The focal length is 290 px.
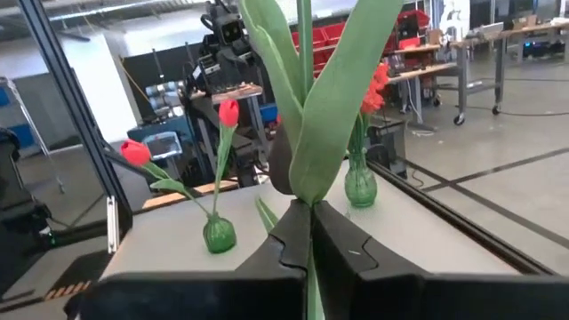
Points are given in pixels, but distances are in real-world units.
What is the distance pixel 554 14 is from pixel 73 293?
6.23 meters

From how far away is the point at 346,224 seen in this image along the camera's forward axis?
0.08 m

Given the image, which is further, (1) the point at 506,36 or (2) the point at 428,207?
(1) the point at 506,36

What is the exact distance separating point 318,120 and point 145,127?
2.80 meters

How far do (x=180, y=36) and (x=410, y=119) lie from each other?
139.34 inches

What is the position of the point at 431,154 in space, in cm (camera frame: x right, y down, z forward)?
(143.3, -7.1, 281.7)

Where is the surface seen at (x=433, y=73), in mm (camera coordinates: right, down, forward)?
(1692, -1014, 3280)

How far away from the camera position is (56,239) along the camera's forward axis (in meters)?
0.80

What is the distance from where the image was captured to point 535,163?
224.6 centimetres

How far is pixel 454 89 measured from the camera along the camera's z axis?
3511mm

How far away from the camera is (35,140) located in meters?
3.93

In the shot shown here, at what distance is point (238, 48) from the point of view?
0.61 metres

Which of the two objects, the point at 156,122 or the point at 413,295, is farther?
the point at 156,122

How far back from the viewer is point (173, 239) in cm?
69.7

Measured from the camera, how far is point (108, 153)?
740mm

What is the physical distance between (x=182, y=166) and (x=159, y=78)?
174.2cm

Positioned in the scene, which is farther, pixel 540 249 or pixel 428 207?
pixel 540 249

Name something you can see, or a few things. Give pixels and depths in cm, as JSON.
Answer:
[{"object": "green-stemmed flower", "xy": [305, 53], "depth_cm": 10.4}, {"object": "long leaves", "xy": [338, 116], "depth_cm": 9.7}]
